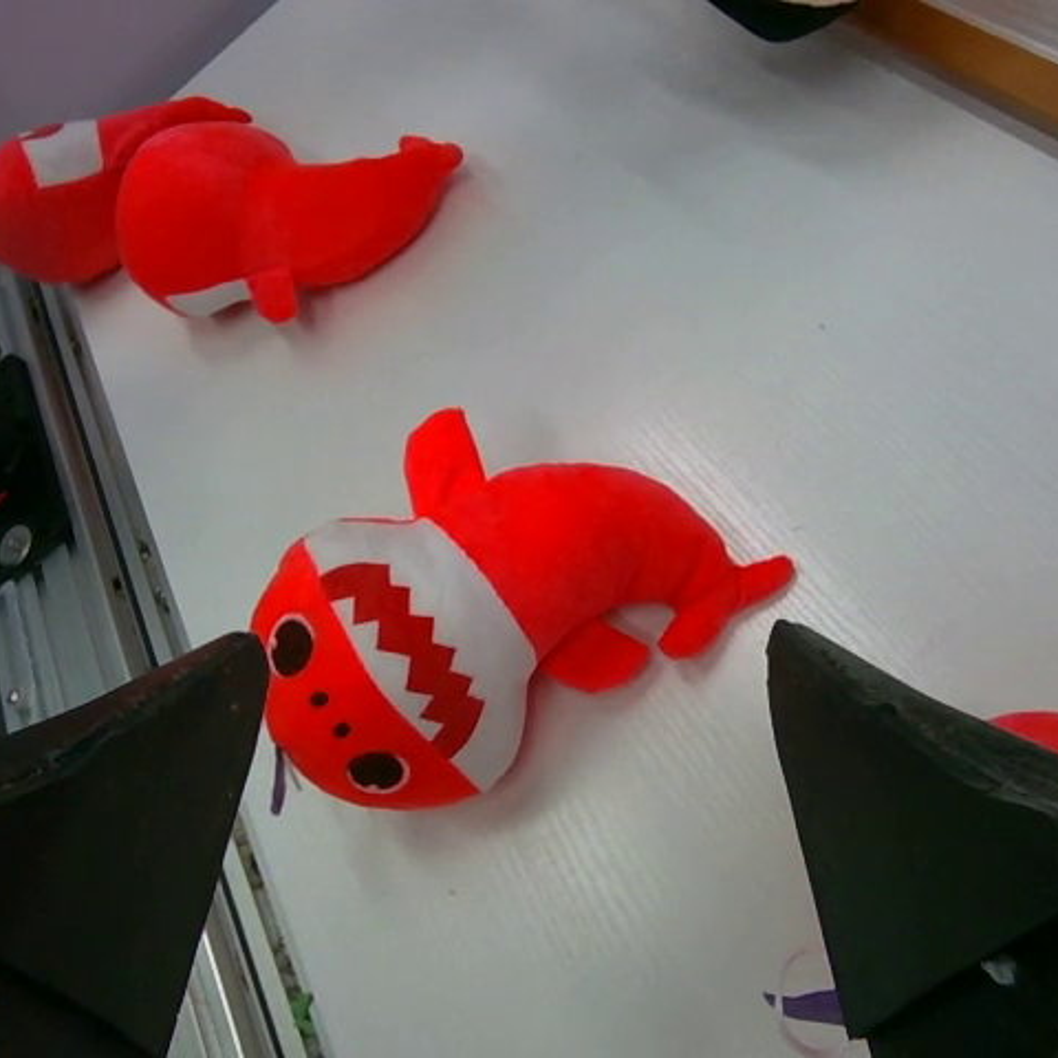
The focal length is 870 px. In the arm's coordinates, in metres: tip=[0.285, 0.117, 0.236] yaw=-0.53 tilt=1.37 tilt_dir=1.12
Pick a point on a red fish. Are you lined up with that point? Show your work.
Red fish: at (411, 629)
Spot straight below the gripper: (747, 830)
Offset right in the picture ≈ -0.093 m
Offset up in the picture ≈ 0.062 m
Picture right, in the arm's axes = (cos(yaw), sin(yaw)) = (cos(-0.53), sin(-0.53)) = (0.863, -0.506)
Picture up, in the arm's axes = (-sin(yaw), cos(yaw)) = (0.506, 0.863)
Move = offset right × picture right + offset up × picture up = -0.093 × (0.863, -0.506) + 0.062 × (0.506, 0.863) = (-0.049, 0.101) m
New position = tip + move = (0.285, 0.117) + (-0.049, 0.101) = (0.236, 0.218) m
Distance to move = √((-0.049)² + 0.101²) = 0.112 m
Lined up (within 0.02 m)? 0.112 ≥ 0.02, so no
